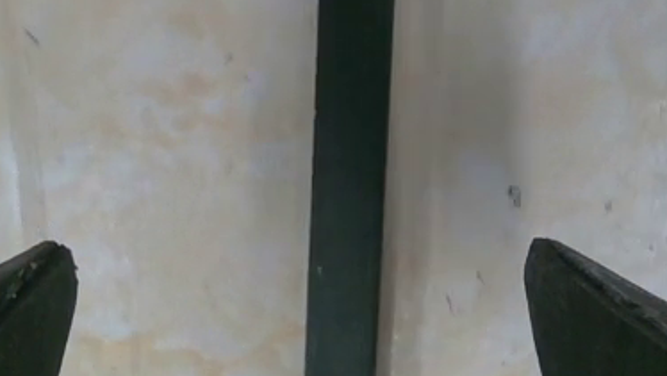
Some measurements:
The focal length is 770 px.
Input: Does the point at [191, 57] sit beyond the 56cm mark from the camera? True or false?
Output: false
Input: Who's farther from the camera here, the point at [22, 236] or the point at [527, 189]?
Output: Probably the point at [22, 236].
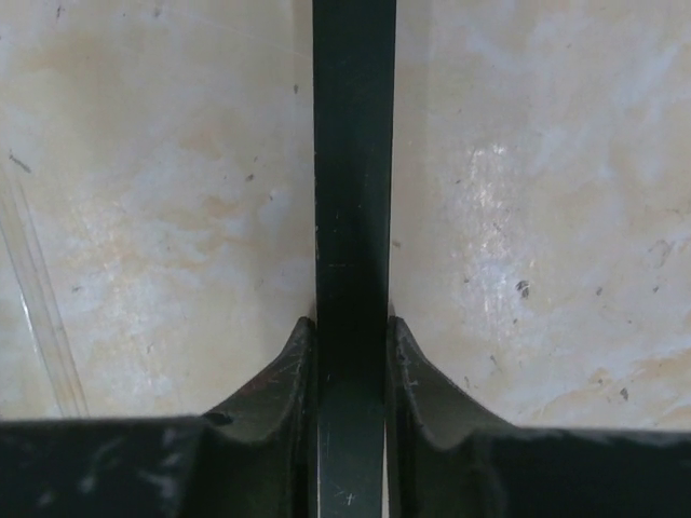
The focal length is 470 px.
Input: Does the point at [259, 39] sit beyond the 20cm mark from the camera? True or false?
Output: false
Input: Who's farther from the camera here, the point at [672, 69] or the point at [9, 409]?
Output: Probably the point at [9, 409].
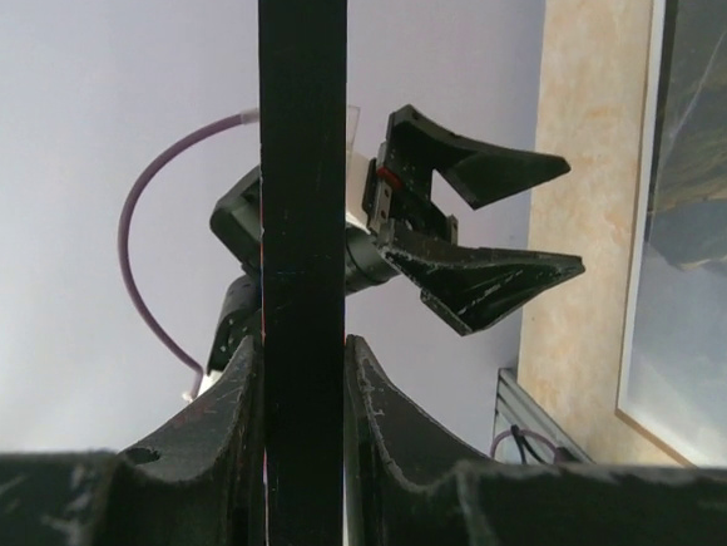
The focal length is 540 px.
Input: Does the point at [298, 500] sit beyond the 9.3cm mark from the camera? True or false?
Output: true
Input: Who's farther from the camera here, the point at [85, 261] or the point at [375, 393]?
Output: Probably the point at [85, 261].
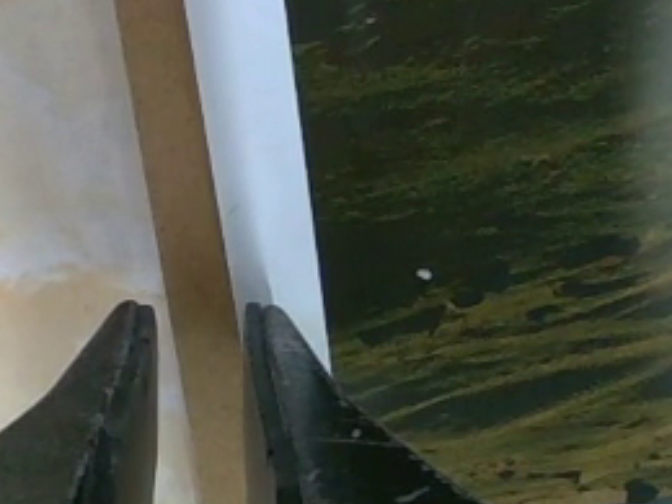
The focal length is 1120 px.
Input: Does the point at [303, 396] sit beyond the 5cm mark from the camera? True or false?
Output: true
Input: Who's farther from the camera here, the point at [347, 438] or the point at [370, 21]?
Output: Probably the point at [370, 21].
